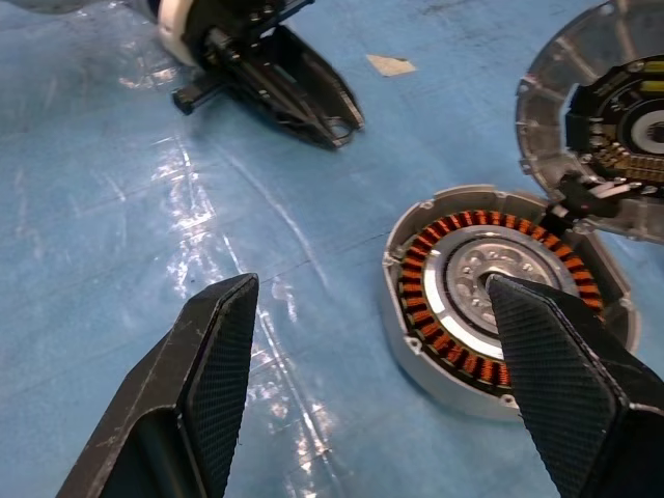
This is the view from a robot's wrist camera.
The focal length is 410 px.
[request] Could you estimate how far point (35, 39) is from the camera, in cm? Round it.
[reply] 29
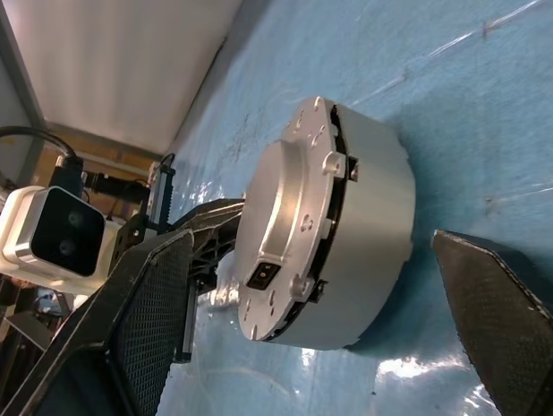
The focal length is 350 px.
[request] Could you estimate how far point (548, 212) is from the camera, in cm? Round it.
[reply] 9
